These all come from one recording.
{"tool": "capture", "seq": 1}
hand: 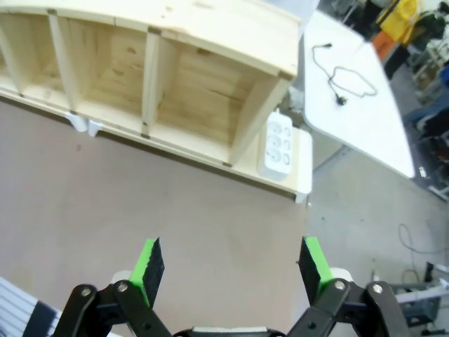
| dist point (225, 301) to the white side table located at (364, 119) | 90.8 cm |
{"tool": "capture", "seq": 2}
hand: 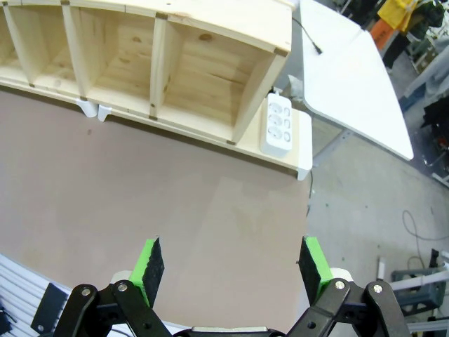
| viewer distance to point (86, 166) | 52.8 cm |
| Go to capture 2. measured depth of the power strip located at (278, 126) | 61.3 cm |
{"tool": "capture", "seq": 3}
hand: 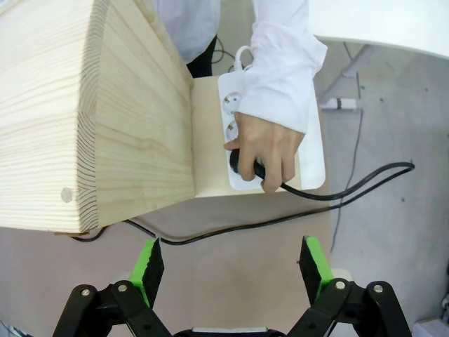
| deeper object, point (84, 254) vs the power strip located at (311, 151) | point (84, 254) |
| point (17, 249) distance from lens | 48.9 cm |
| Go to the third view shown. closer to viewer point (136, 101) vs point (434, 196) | point (136, 101) |
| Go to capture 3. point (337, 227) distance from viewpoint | 130.6 cm |
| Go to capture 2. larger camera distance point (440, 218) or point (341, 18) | point (440, 218) |
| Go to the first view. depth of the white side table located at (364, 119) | 95.4 cm |
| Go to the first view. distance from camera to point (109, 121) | 50.9 cm |
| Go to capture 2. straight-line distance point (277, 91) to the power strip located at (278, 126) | 169.0 cm |
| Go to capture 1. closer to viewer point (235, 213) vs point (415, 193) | point (235, 213) |
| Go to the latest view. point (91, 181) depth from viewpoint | 12.6 cm |
